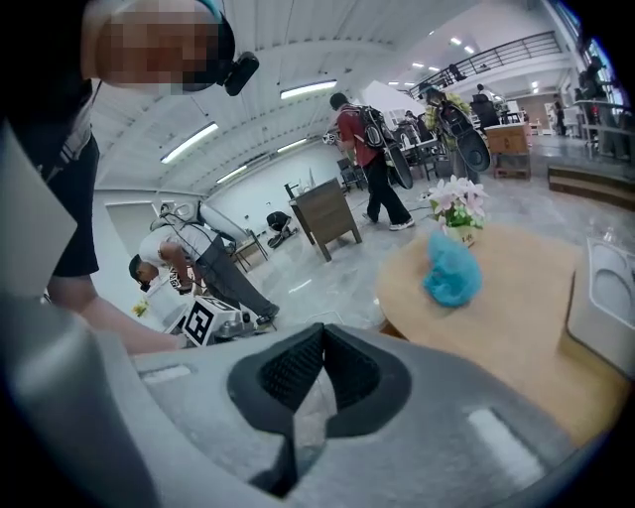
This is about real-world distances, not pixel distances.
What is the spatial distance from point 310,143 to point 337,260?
4.67m

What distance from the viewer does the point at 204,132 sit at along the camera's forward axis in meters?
1.83

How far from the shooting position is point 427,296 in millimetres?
301

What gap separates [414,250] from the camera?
0.46 metres

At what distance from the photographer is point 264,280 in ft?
6.75

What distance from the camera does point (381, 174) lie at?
1.28m

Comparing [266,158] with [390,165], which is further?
[266,158]

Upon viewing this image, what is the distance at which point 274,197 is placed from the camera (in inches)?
180.69

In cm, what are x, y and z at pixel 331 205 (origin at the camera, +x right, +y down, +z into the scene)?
(11.4, -43.8, 146.6)

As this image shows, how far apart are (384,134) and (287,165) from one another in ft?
13.55

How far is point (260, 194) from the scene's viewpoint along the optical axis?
453.2cm

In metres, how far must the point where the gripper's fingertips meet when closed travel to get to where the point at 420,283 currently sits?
0.36

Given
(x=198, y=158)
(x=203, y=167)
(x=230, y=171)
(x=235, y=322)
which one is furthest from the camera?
(x=230, y=171)

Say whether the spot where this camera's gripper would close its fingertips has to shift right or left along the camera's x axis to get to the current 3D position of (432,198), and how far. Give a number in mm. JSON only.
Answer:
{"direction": "right", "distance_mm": 328}

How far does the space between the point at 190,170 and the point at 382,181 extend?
4776mm

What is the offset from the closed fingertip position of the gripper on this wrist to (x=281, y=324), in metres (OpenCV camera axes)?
(-0.307, 0.552, 1.003)

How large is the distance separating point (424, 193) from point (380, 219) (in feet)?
2.85

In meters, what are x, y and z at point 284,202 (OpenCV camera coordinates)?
(-1.166, -1.506, 4.646)

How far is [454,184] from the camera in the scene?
0.33 meters

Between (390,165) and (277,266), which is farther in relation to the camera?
(277,266)

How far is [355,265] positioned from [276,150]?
16.050ft

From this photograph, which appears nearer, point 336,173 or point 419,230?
point 419,230

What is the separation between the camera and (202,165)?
3.28 meters

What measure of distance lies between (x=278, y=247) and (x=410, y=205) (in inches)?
105.43

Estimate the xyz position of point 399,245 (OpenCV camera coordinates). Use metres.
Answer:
(0.725, -0.037, 1.287)

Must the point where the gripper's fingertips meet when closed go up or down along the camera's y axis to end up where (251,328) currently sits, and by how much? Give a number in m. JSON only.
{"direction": "down", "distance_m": 0.086}

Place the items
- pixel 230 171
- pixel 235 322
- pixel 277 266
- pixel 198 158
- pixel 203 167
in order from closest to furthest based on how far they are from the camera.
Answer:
pixel 235 322
pixel 277 266
pixel 198 158
pixel 203 167
pixel 230 171
